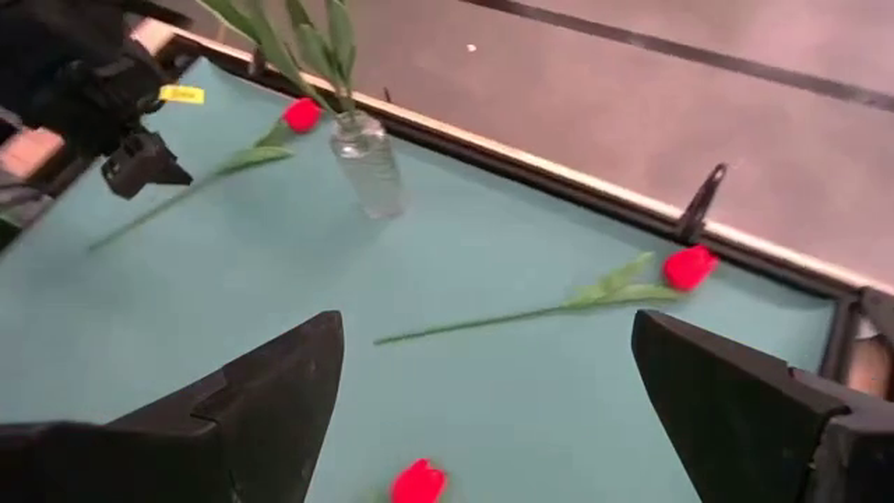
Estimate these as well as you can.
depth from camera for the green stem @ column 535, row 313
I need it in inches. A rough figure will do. 18 inches from the camera.
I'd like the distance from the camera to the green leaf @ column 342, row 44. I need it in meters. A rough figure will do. 0.32 meters or so.
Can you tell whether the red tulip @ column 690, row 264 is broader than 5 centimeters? Nope.
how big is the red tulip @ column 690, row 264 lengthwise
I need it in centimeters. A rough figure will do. Looks like 5 centimeters.
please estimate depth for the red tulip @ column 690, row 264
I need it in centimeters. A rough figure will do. Somewhere near 43 centimeters.
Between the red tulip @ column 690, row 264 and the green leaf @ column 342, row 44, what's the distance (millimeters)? That's roughly 361 millimeters.
